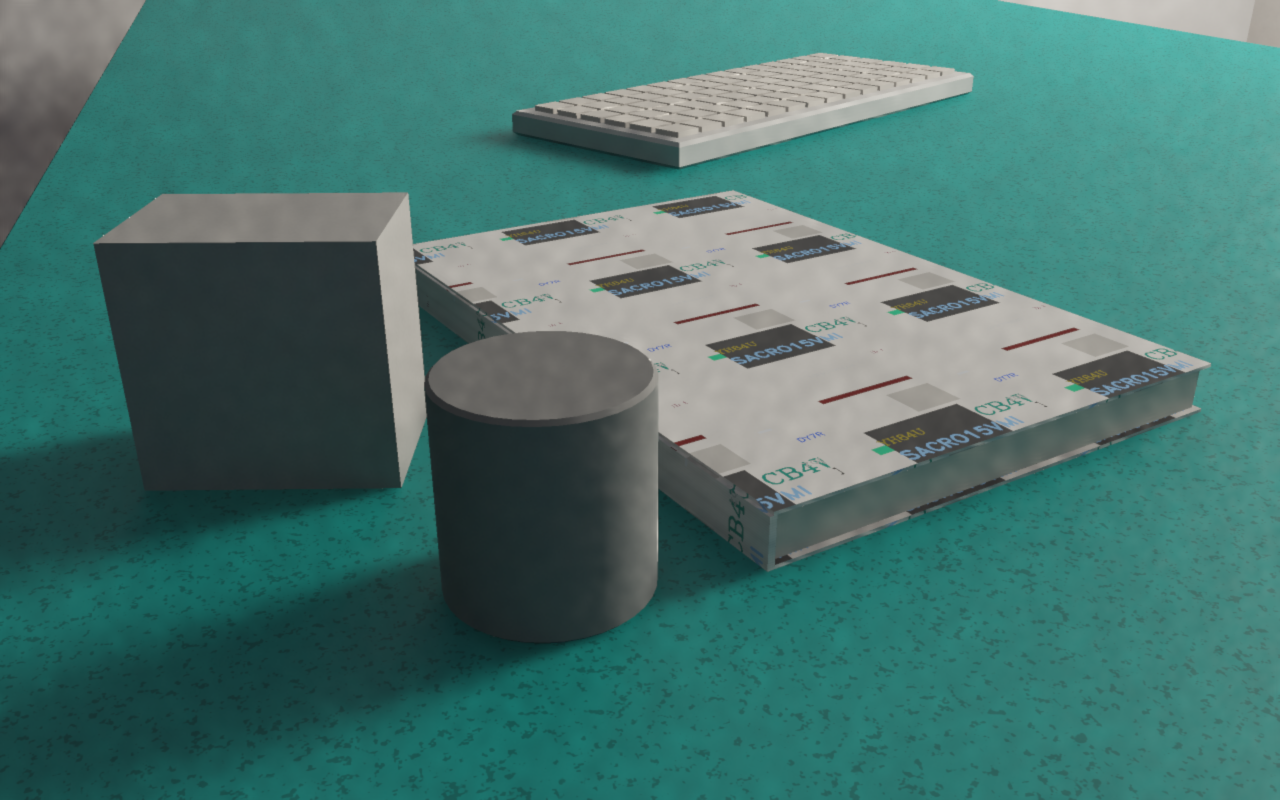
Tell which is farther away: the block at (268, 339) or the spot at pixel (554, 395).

That's the block at (268, 339).

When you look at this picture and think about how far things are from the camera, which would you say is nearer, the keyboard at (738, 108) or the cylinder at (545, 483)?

The cylinder.

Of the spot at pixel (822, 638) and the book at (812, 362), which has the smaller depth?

That's the spot at pixel (822, 638).

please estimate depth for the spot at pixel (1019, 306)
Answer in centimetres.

The spot at pixel (1019, 306) sits about 36.6 cm away.

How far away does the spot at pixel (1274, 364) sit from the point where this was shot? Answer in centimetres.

36.1 cm, roughly.

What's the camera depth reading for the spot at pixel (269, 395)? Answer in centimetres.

I'd estimate 27.9 cm.

